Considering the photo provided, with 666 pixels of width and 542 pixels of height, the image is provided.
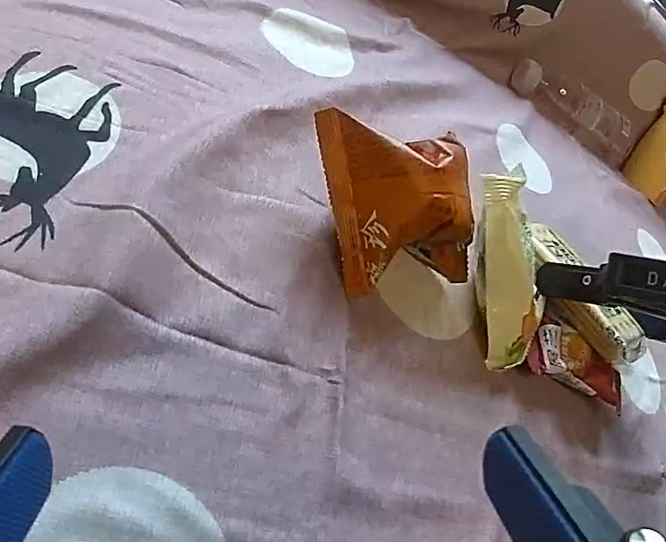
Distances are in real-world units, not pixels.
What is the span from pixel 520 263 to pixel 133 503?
191mm

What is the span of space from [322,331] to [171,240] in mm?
70

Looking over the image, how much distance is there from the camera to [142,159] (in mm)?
204

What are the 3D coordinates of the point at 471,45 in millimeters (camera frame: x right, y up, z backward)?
(154, 242, -521)

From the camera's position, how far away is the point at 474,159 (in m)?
0.354

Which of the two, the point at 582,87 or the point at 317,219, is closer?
the point at 317,219

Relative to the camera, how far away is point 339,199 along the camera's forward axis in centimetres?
22.6

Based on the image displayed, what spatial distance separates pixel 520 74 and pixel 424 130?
0.264 metres

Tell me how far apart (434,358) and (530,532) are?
0.149 meters

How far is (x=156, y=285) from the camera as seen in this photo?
178mm

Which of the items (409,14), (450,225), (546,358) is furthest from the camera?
(409,14)

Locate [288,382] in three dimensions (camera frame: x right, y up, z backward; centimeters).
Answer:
(-1.6, -4.1, -19.0)

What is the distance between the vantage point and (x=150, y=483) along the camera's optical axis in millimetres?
143

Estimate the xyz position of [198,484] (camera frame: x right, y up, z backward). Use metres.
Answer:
(-0.041, -0.067, -0.151)

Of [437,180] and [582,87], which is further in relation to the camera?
[582,87]

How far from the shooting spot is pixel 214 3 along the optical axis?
0.297 metres

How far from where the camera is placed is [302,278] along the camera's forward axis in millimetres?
220

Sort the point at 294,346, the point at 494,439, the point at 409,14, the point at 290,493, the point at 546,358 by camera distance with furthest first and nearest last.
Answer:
the point at 409,14 > the point at 546,358 > the point at 294,346 > the point at 290,493 > the point at 494,439

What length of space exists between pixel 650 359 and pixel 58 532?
1.316 feet

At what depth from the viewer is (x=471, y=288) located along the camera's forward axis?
0.278 meters

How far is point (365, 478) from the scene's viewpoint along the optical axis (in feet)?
0.604

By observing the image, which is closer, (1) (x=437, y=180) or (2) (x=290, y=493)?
(2) (x=290, y=493)

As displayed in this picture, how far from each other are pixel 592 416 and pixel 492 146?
0.684 ft
